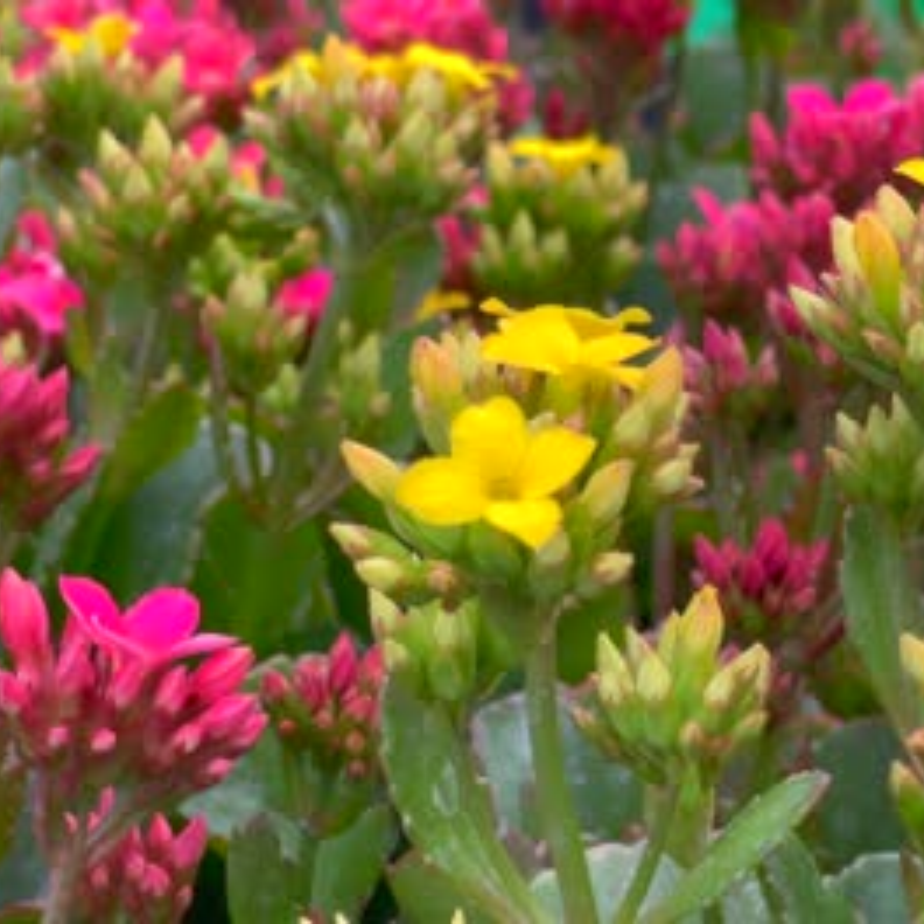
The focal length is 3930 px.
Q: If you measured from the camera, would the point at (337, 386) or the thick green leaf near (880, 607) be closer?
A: thick green leaf near (880, 607)
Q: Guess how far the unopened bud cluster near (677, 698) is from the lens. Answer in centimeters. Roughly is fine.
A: 30
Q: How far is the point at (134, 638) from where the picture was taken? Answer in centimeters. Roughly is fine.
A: 32
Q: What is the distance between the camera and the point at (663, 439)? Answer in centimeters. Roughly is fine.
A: 31
